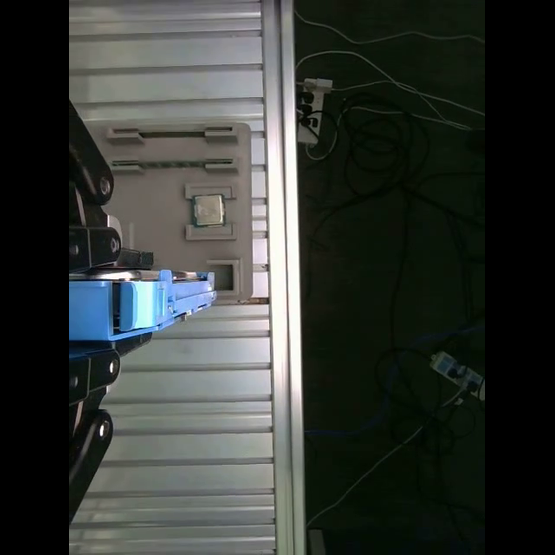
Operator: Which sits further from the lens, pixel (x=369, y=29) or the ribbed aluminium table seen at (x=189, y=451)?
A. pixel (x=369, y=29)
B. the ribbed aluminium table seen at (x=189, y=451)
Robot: A
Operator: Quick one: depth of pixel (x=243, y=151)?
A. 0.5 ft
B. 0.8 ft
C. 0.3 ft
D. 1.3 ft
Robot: D
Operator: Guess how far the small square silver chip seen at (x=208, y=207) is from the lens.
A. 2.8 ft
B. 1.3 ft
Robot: B
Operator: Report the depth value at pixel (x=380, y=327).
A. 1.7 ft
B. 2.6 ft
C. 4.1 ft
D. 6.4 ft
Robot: C
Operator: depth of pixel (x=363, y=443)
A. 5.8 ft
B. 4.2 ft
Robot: B
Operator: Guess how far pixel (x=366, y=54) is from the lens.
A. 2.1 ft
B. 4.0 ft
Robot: B
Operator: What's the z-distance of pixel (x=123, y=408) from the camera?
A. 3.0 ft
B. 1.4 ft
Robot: B
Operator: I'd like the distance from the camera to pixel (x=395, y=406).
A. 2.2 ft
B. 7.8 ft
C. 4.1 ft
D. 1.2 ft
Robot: C
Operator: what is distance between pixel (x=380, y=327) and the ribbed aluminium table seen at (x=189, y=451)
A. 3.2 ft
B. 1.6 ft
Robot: A
